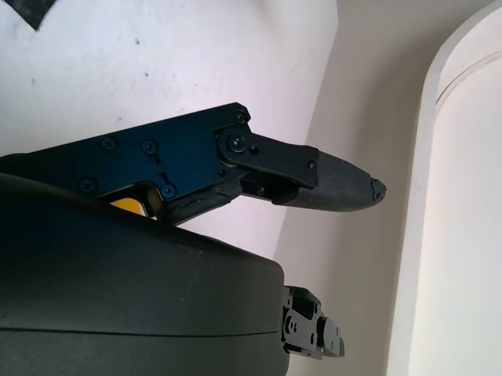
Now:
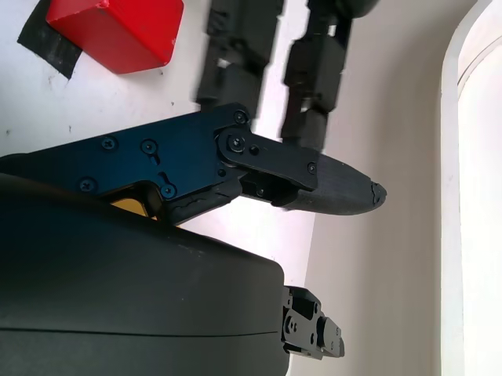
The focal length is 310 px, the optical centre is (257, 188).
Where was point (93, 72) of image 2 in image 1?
[64, 29]
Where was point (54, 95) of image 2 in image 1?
[18, 45]
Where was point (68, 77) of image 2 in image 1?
[35, 29]
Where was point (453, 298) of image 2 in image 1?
[406, 300]
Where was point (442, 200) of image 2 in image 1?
[408, 207]
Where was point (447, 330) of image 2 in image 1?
[396, 329]
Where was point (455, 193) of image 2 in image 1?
[421, 201]
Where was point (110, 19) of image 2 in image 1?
out of view
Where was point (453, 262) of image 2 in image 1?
[411, 266]
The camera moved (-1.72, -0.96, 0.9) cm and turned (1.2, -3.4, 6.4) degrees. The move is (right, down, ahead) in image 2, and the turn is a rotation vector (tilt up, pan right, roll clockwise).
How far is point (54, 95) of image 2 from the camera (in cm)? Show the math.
Match in image 1: (18, 45)
Lens distortion: small
Corrected for the turn = (18, 45) rotated by (-1.2, 3.4, -6.4) degrees = (35, 84)
Shift in x = 35 - 54 = -19 px
Pixels from centre = 35 - 257 = -222 px
Depth = (focal length × move right - pixels from centre × move ahead) / shift = (310 × (-1.72) - (-222) × 0.9) / (-19) = (-533.2 - (-199.8)) / (-19) = -333.4 / (-19) = 17.5 cm
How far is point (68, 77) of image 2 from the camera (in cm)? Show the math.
Match in image 1: (35, 29)
Lens distortion: small
Corrected for the turn = (35, 29) rotated by (-1.2, 3.4, -6.4) degrees = (49, 67)
Shift in x = 49 - 68 = -19 px
Pixels from centre = 49 - 257 = -208 px
Depth = (focal length × move right - pixels from centre × move ahead) / shift = (310 × (-1.72) - (-208) × 0.9) / (-19) = (-533.2 - (-187.2)) / (-19) = -346 / (-19) = 18.2 cm
